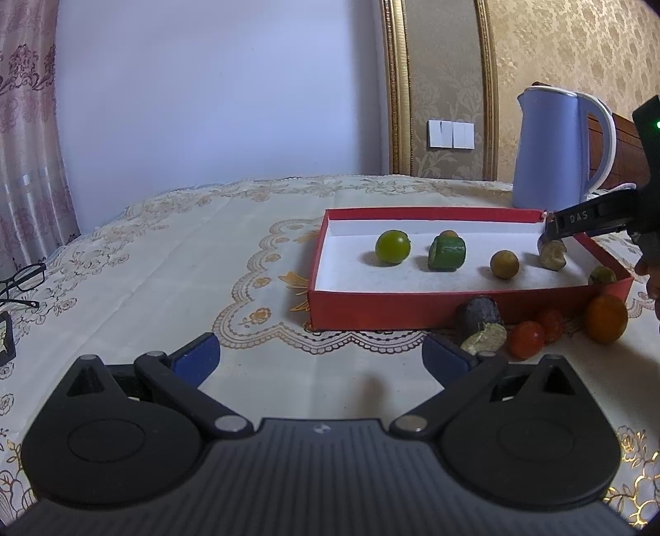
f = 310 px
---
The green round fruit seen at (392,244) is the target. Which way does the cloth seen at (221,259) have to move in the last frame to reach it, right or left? right
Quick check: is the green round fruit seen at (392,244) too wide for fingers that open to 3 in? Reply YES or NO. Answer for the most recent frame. NO
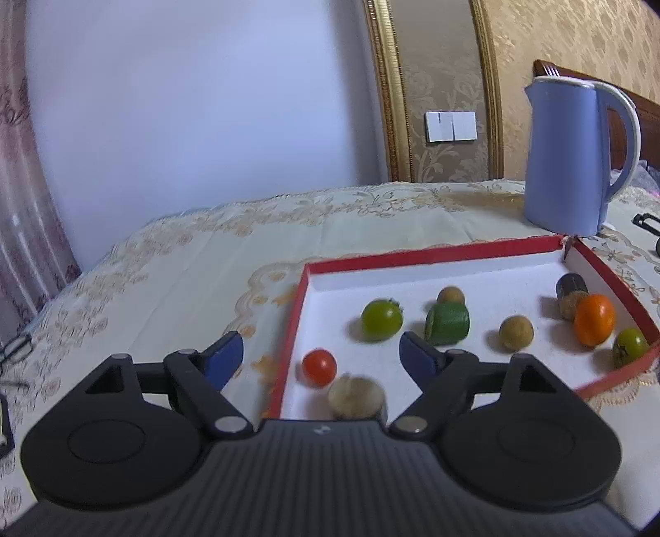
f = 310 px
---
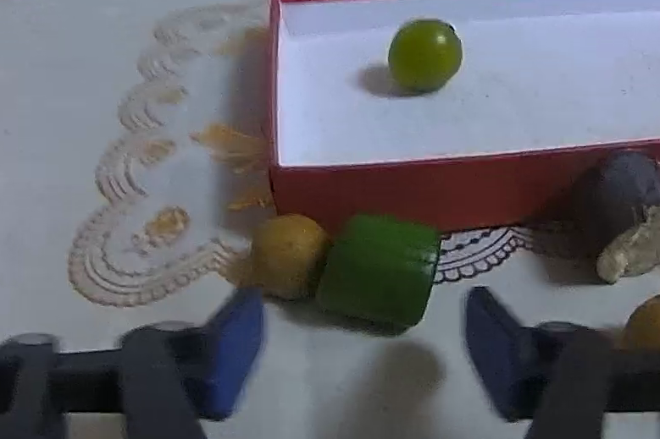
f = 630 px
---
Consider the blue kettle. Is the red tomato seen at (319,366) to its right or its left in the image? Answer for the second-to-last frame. left
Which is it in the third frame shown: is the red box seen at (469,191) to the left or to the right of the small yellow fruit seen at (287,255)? right
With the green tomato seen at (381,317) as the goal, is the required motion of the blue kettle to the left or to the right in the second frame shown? left
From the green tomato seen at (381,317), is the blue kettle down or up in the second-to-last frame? up
